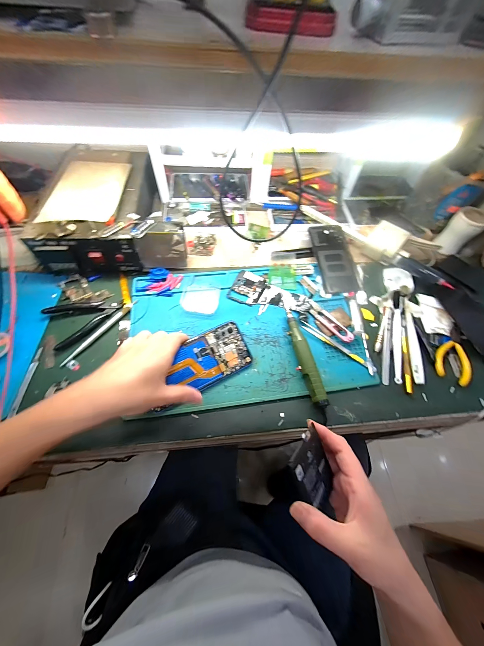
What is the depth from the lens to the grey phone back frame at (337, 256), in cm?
49.4
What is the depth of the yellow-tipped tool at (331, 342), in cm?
40.8
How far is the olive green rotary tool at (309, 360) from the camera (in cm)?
38.3
